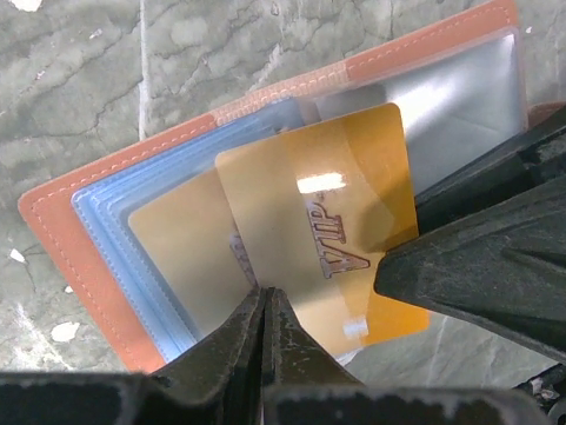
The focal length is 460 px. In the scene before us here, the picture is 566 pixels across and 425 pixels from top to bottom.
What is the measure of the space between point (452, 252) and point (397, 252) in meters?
0.017

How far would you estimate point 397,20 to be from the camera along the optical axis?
0.149 metres

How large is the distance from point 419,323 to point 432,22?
10.3 cm

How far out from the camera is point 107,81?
0.127m

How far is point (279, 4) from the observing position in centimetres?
13.6

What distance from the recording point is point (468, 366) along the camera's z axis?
8.51 inches

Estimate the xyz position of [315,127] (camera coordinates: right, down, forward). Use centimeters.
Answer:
(0.9, -2.4, 13.2)

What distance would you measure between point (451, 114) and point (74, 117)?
116 mm

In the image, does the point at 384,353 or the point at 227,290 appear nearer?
the point at 227,290

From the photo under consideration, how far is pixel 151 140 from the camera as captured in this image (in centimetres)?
13.4

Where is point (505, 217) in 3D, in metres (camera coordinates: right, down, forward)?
(0.054, 0.001, 0.110)

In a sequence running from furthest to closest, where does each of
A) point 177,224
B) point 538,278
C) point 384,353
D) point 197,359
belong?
1. point 384,353
2. point 177,224
3. point 538,278
4. point 197,359

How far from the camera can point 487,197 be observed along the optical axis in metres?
0.140

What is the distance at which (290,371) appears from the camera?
79 mm

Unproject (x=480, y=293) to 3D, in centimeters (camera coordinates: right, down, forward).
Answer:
(5.3, 2.2, 12.1)

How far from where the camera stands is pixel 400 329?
167 millimetres

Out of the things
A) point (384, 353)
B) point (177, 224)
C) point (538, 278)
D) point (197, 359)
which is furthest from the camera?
point (384, 353)

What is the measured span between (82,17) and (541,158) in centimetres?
13.0

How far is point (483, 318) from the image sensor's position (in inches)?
4.87

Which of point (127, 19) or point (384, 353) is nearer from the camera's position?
point (127, 19)

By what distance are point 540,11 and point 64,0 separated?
0.155m

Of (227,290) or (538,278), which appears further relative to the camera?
(227,290)

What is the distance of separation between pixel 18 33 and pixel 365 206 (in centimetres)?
10.4
